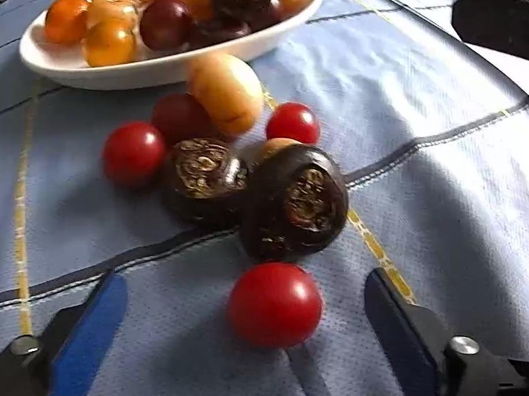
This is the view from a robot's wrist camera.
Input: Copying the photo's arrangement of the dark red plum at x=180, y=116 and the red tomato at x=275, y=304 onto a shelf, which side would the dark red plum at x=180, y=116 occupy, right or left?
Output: Left
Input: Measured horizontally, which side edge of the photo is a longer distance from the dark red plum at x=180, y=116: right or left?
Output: Right
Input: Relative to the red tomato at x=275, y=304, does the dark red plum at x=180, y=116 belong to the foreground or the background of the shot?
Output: The background
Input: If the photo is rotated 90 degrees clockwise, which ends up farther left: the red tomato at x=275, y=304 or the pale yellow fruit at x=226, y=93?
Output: The red tomato
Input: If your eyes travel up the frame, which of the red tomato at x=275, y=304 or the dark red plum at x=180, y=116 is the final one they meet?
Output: The dark red plum
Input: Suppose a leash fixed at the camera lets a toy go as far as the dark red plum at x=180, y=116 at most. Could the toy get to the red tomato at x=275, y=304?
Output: Yes
